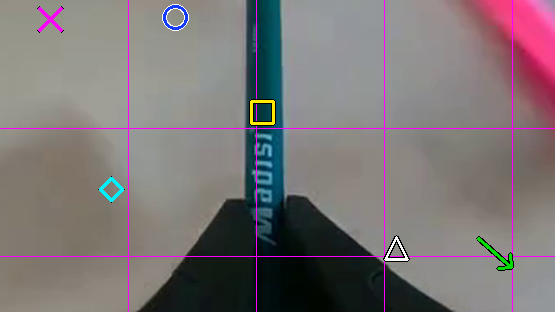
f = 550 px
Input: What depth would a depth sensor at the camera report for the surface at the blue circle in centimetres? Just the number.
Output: 14.5
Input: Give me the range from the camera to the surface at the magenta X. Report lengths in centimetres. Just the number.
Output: 14.1
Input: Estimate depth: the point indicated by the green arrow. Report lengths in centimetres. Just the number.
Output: 15.8
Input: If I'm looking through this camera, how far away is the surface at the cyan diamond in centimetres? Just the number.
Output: 14.5
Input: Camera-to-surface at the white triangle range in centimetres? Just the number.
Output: 15.5
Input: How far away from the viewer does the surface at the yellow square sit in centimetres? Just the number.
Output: 10.4
